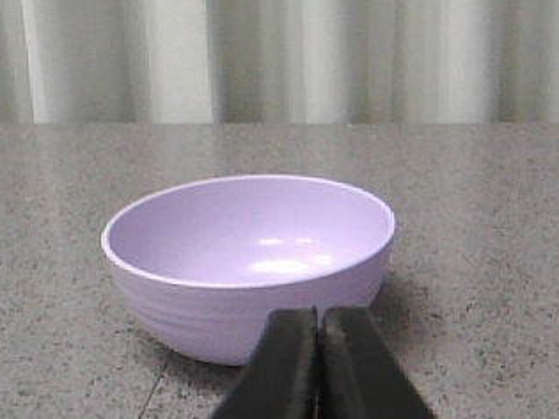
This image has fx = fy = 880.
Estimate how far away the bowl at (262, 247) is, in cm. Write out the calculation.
Physical size ≈ 12.8 cm
Opposite edges: (132, 309), (373, 195)
Size in pixels = √((373 - 132)² + (309 - 195)²) = 267 px
Depth = focal length × physical size / size in pixels = 880 × 12.8 / 267 = 42.2 cm
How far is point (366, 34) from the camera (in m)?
0.790
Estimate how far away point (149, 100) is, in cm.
83.0
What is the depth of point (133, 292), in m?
0.366
